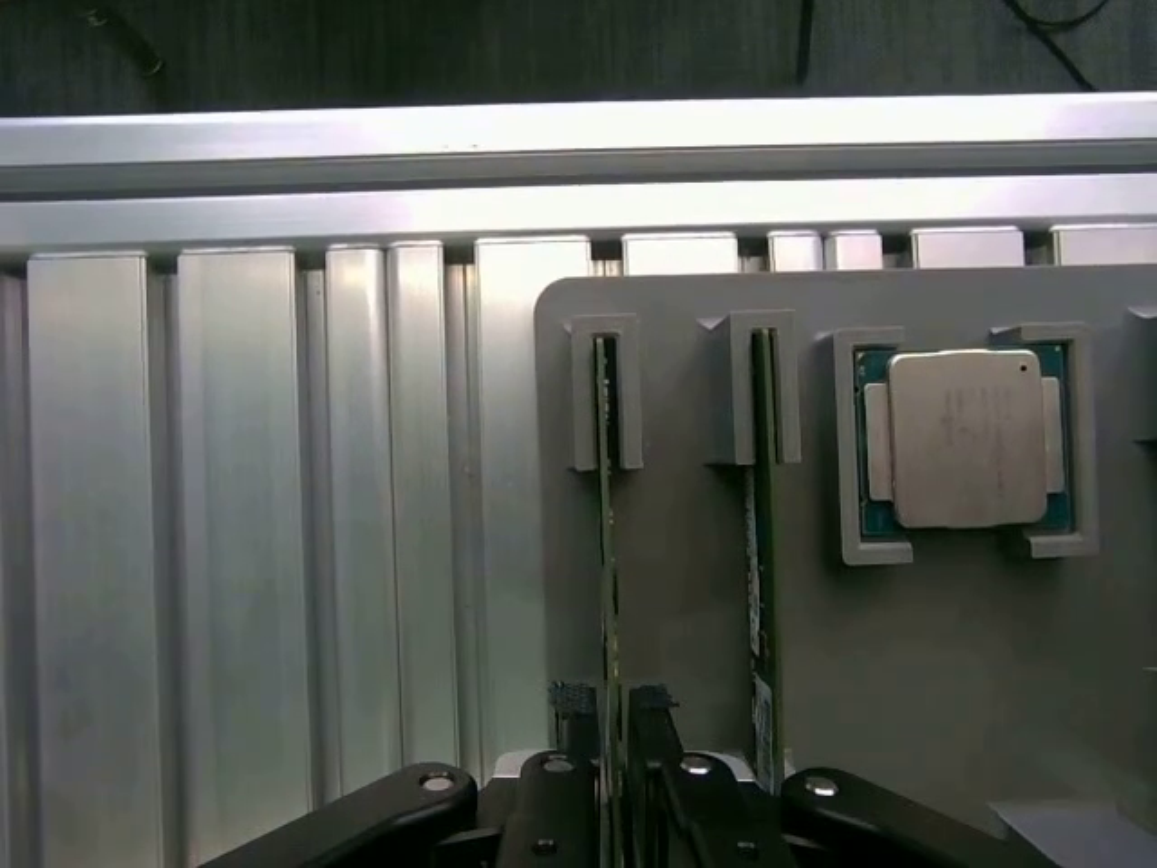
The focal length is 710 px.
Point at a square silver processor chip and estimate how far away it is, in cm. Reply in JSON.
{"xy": [966, 405], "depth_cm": 17.2}
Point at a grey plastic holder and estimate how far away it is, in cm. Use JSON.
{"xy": [733, 425], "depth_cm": 16.2}
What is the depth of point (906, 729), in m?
0.183
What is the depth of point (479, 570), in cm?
18.9
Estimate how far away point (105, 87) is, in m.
1.025
